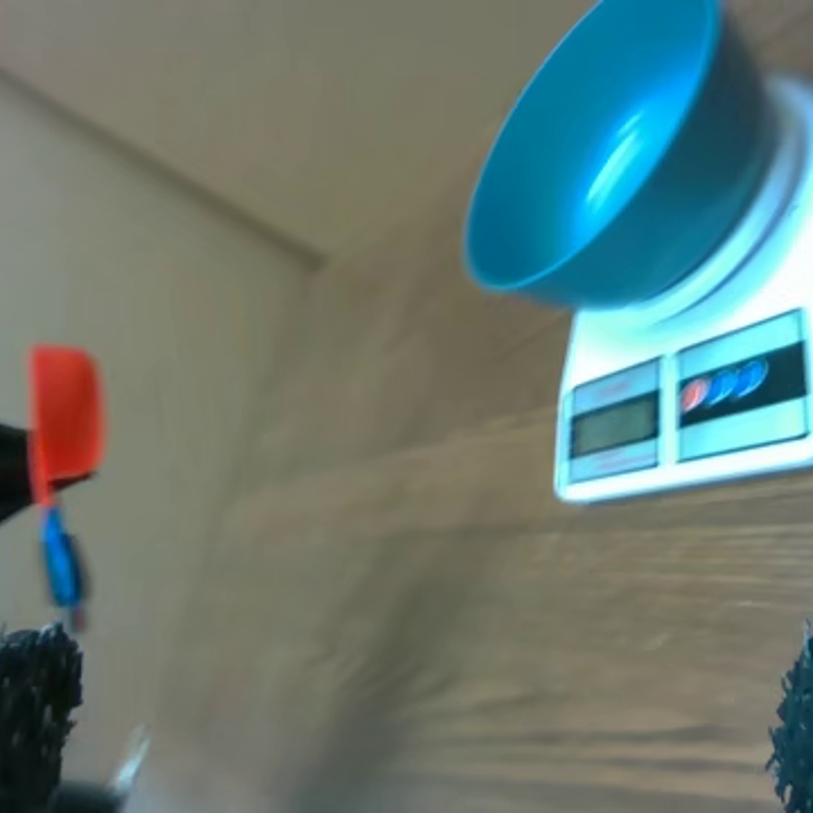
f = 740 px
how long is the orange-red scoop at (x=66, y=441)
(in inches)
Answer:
It measures roughly 2.4 inches.
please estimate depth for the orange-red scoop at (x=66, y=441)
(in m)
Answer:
Close to 0.332 meters.
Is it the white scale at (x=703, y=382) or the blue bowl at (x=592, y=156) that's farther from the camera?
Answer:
The blue bowl is deeper.
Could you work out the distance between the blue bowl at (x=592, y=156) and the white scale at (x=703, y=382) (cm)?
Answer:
Approximately 15.7 centimeters.
